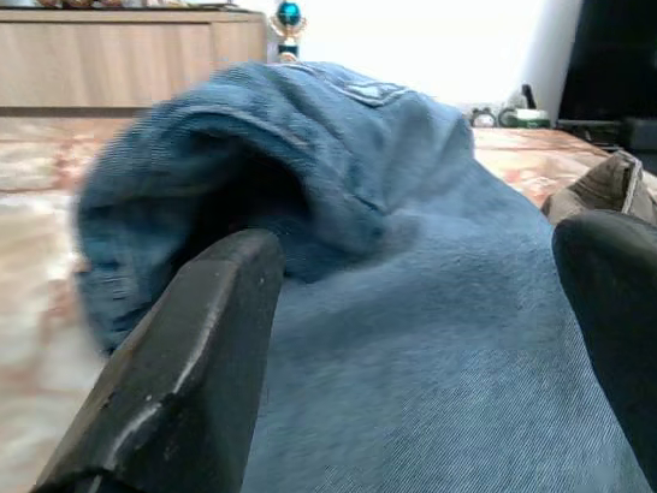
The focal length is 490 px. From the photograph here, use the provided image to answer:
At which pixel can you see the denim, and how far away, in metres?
(418, 361), 0.148 metres

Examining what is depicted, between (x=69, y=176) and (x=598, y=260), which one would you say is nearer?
(x=598, y=260)

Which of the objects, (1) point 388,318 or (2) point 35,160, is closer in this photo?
(1) point 388,318

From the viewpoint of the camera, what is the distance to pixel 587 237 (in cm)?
8.7

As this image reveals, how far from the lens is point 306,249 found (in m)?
0.166

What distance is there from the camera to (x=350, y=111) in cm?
19.9

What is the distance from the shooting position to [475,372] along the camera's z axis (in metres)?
0.138

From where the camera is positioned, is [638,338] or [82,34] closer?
[638,338]

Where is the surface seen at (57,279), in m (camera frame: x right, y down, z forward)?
(-0.180, 0.022, 0.326)

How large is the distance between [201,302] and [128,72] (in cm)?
97.8

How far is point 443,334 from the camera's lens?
0.152 m

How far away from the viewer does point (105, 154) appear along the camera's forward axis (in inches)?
6.70

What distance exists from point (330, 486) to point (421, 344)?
0.165 feet

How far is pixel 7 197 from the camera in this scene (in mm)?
475

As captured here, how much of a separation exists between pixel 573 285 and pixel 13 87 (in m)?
1.096

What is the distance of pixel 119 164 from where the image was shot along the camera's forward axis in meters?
0.163

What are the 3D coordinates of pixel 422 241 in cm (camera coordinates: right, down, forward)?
(3.4, -0.2, 17.7)

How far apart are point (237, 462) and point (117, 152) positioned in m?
0.129
